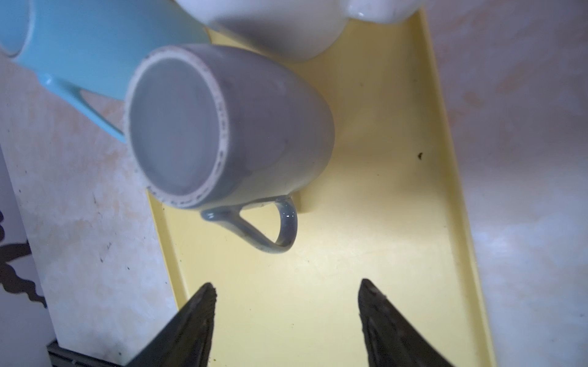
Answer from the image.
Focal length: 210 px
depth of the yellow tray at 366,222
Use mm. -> 148
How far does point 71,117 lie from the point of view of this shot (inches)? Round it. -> 11
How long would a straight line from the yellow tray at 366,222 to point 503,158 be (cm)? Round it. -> 8
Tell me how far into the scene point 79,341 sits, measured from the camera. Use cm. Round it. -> 38
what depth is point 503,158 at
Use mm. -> 116
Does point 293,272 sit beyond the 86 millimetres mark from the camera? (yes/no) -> yes
